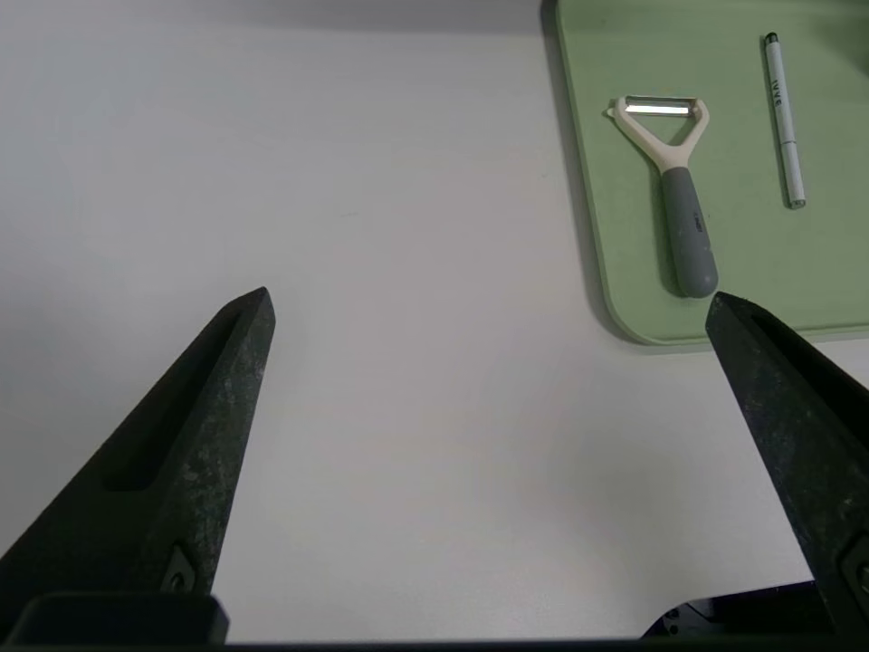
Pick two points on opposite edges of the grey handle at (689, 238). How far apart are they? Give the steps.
True size ≈ 8.6 cm
Edges: (673, 167), (702, 296)
Size in the image = √((702 − 673)² + (296 − 167)²) = 132 px
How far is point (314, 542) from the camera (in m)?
0.294
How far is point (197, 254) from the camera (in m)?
0.320
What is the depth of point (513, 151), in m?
0.371
